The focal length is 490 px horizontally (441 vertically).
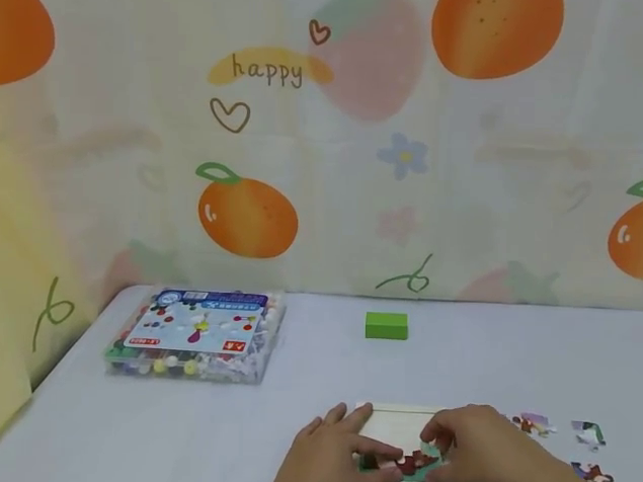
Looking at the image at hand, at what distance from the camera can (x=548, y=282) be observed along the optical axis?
0.750 metres

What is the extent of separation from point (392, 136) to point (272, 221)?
0.762 feet

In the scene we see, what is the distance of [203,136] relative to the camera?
67.3 centimetres

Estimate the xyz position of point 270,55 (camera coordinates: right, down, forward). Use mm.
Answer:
(-62, -252, 583)

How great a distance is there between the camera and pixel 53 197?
2.198 feet

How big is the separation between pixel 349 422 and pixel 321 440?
0.051 meters

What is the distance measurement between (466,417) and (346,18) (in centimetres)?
49.4

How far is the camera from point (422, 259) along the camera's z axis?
739 mm

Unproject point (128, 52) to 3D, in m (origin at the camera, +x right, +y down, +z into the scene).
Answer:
(-0.241, -0.262, 0.608)

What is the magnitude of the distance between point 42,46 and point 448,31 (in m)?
0.467

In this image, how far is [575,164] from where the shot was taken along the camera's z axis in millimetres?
628

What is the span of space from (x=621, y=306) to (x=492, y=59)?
49.5 centimetres

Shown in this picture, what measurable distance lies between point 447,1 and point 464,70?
88mm

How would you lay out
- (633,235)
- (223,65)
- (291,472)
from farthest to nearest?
(633,235) → (223,65) → (291,472)

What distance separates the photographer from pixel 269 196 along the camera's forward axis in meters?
0.712

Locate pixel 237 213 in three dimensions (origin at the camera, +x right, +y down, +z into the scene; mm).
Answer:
(-125, -47, 743)

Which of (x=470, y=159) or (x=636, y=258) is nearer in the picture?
(x=470, y=159)

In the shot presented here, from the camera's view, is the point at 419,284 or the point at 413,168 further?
the point at 419,284

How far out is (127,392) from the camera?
654 millimetres

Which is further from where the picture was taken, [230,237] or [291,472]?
[230,237]

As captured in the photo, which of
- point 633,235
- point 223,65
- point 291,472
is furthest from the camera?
point 633,235

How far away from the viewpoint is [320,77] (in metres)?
0.588

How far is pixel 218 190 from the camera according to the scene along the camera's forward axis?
730mm
